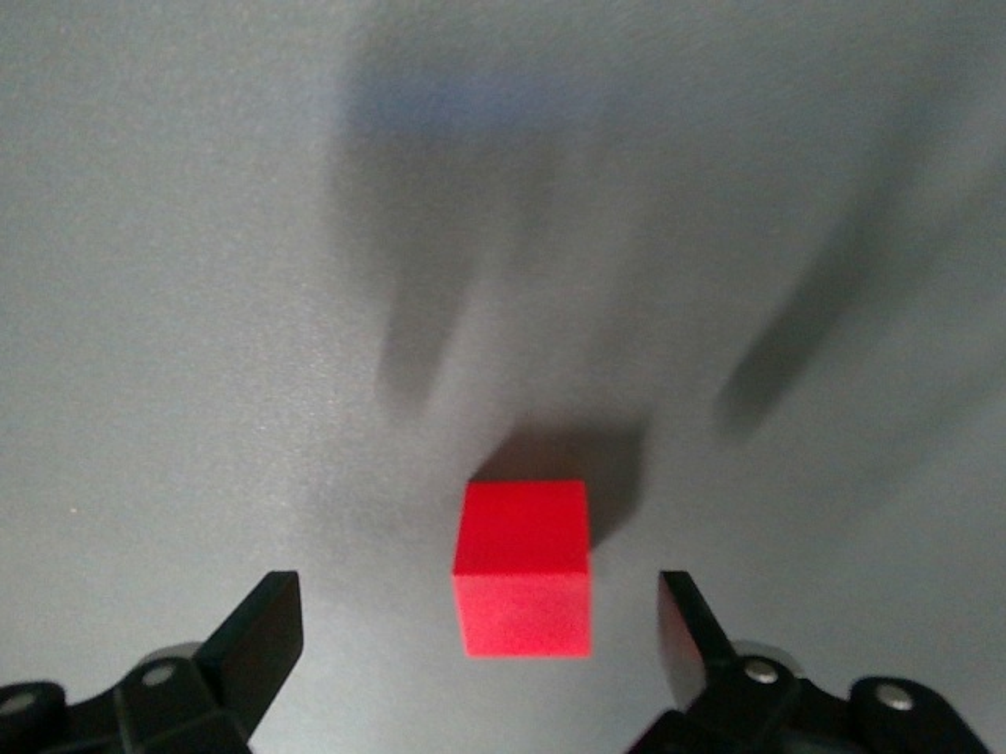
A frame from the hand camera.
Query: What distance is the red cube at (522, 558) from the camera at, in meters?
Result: 0.149
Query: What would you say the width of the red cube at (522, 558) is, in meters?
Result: 0.033
